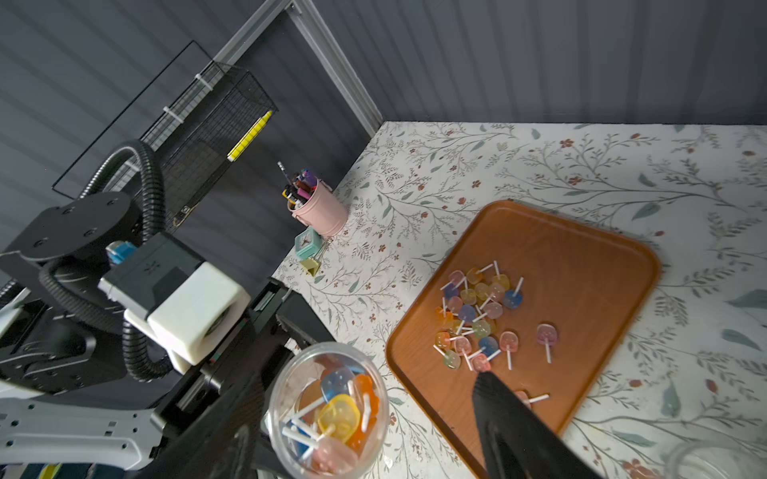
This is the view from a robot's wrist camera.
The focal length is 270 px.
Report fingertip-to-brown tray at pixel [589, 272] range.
34.6 cm

